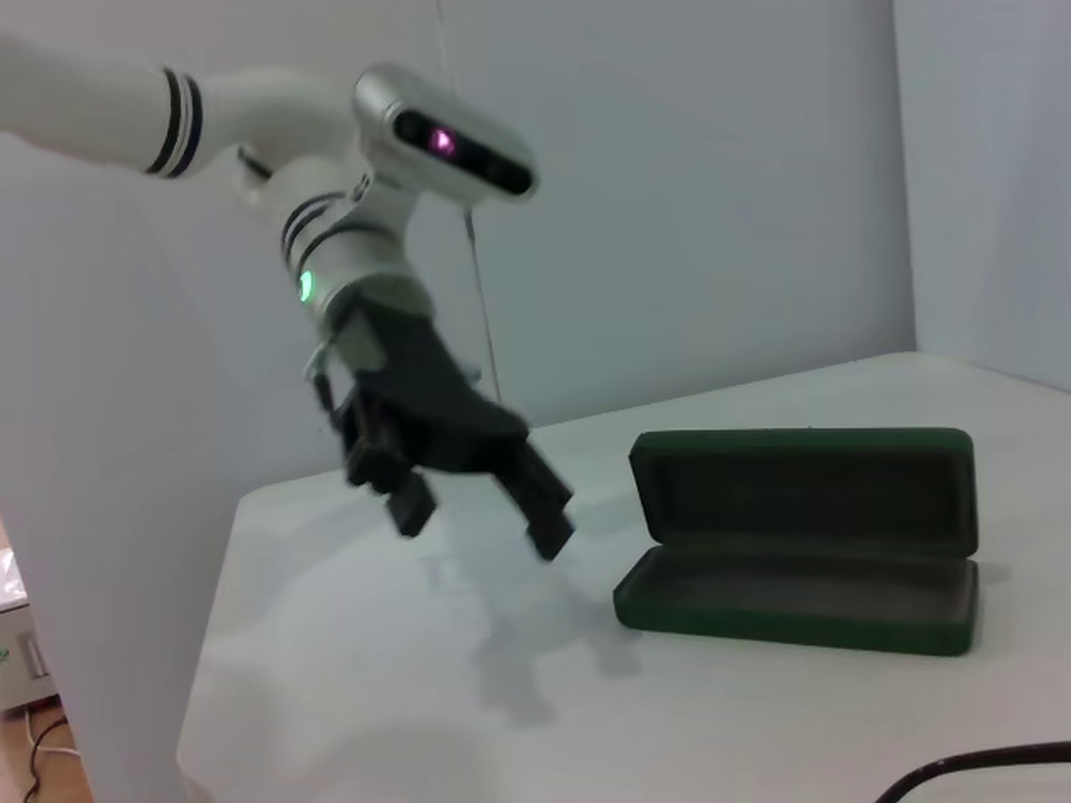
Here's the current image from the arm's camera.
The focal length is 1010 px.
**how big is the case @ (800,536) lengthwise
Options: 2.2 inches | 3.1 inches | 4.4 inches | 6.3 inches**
6.3 inches

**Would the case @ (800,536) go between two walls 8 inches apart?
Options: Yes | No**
Yes

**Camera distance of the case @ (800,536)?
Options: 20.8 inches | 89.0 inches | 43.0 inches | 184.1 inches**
20.8 inches

